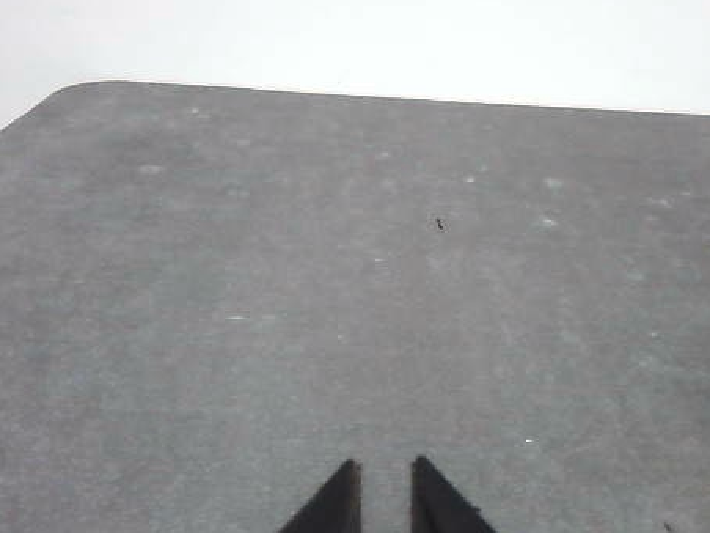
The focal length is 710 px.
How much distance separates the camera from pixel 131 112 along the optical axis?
0.65 meters

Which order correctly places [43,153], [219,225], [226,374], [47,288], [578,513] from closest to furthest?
[578,513] → [226,374] → [47,288] → [219,225] → [43,153]

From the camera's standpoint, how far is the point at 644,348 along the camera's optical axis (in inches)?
14.21

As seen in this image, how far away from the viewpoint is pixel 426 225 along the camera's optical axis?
18.84 inches

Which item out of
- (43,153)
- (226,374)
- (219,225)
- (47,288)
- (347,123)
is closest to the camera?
(226,374)

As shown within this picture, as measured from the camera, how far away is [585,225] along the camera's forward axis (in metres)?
0.49

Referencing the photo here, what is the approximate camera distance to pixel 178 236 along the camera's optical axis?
45.1cm

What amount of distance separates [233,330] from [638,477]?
202 mm

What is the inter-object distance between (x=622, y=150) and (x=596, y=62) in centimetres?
12.6

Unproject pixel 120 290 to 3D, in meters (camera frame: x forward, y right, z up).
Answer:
(0.393, -0.127, -0.013)

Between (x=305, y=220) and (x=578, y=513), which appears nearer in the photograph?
(x=578, y=513)

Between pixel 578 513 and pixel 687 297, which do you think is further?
pixel 687 297

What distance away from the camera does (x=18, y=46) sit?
71.3 centimetres

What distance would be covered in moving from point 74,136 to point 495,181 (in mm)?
339

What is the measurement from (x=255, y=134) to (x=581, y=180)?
27.3cm

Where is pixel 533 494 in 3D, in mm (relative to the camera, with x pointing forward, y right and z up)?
(271, 69, -89)

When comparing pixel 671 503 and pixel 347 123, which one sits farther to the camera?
pixel 347 123

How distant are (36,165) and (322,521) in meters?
0.51

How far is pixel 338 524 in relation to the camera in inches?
3.74

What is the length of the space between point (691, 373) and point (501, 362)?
9.4 centimetres

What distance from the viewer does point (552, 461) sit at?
0.941ft

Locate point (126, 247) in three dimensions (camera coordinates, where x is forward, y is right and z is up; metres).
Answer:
(0.435, -0.136, 0.011)

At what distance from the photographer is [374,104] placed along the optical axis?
2.315ft
